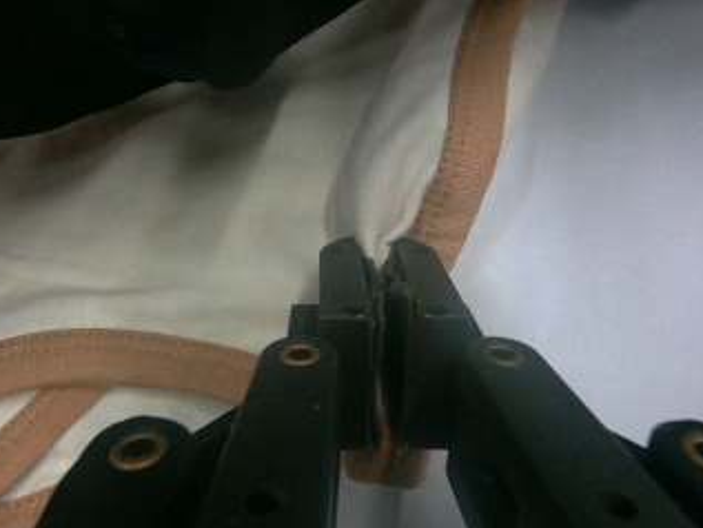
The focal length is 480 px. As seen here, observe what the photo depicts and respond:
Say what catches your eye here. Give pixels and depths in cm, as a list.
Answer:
- cream cloth (134, 240): 12.2 cm

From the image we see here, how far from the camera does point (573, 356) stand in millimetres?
102

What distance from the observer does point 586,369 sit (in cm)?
10.1

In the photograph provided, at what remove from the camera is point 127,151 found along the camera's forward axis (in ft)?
0.463

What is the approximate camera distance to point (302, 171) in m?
0.131

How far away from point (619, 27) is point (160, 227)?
0.450ft

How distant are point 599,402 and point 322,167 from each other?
8.6 centimetres

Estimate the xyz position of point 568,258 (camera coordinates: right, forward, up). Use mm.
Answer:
(49, 111, 1)

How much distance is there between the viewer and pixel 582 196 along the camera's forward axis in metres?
0.117

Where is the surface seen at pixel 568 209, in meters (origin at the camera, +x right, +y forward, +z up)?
(0.051, 0.116, 0.013)

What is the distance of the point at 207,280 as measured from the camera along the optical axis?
4.40 inches

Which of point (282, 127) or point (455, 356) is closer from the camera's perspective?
point (455, 356)

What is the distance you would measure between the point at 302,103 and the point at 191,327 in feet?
0.238

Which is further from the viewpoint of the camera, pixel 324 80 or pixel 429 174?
pixel 324 80

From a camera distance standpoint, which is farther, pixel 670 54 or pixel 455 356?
pixel 670 54

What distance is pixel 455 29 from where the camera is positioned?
0.406 ft

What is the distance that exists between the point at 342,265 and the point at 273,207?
3.8 cm

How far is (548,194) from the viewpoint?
118 mm
